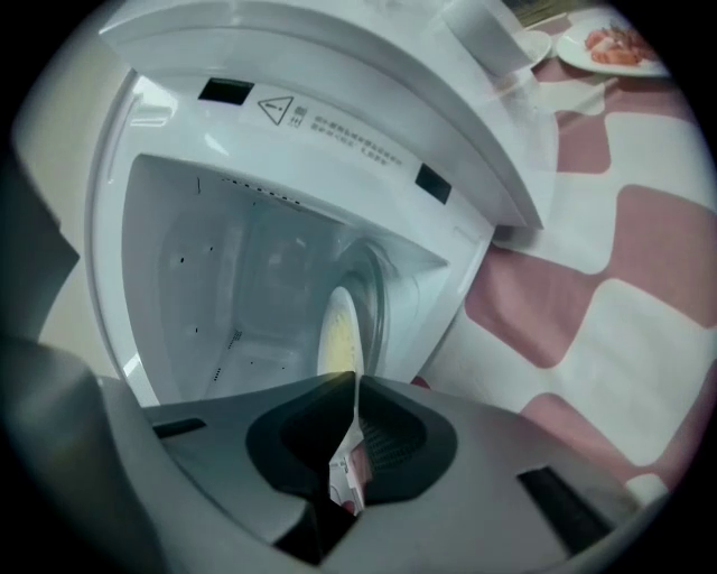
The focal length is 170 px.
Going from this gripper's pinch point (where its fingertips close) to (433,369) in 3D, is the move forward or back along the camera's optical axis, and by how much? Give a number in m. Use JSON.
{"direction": "forward", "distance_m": 0.027}

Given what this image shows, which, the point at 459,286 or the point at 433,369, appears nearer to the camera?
the point at 459,286

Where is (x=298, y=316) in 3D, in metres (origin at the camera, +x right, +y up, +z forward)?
(-0.131, -0.070, 0.361)

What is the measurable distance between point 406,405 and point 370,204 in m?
0.090

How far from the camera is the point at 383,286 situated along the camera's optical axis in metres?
0.150

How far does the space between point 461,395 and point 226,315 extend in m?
0.375

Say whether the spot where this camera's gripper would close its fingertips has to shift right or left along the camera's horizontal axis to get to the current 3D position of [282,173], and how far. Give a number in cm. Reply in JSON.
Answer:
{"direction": "left", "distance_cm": 2.2}

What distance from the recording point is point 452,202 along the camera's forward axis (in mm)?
79

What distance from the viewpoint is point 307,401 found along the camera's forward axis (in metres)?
0.065

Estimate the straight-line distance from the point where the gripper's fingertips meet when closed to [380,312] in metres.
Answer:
0.059

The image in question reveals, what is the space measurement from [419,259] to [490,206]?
0.183 feet

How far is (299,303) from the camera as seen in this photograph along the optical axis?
351 millimetres

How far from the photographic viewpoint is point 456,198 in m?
0.079

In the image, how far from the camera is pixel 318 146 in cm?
5.4

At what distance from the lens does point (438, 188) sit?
0.074 meters

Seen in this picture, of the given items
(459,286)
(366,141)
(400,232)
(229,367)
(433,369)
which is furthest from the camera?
(229,367)

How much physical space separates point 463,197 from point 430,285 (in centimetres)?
5.7

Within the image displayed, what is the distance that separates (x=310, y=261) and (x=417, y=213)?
0.914 feet

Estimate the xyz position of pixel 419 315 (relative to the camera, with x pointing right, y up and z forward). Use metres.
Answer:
(0.043, -0.021, 0.112)

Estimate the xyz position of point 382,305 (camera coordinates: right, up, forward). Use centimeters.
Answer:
(2.3, -1.8, 14.8)

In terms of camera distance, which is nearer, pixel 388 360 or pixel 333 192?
pixel 333 192

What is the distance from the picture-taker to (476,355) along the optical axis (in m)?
0.103

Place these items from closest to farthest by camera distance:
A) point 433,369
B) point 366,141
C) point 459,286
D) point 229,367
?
point 366,141 → point 459,286 → point 433,369 → point 229,367

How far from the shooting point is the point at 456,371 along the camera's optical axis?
11.3 centimetres

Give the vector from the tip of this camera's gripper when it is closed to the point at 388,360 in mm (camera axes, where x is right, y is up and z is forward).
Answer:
(33, -11, 29)

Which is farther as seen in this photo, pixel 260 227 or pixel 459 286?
pixel 260 227
